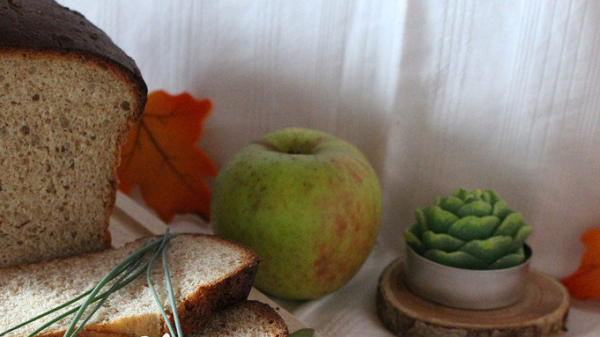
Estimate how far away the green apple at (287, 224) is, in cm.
45.4
